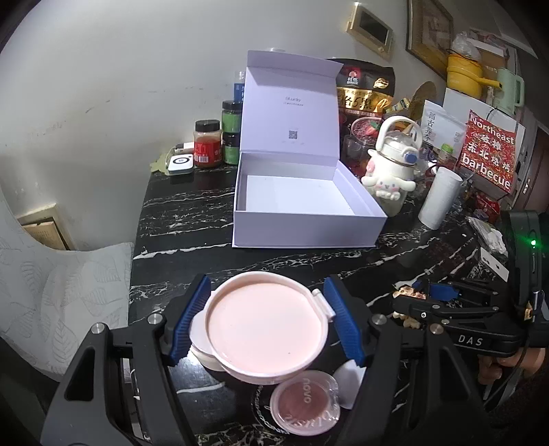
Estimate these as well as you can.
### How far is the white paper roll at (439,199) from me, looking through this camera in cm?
34 cm

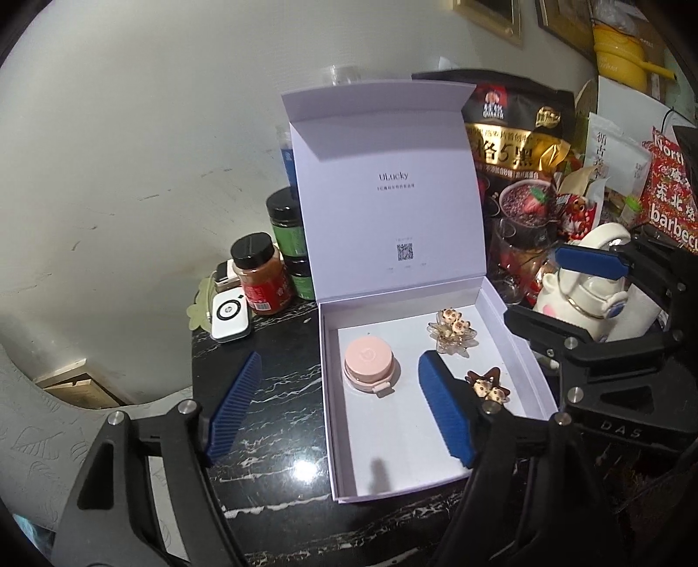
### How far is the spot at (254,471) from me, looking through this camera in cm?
22 cm

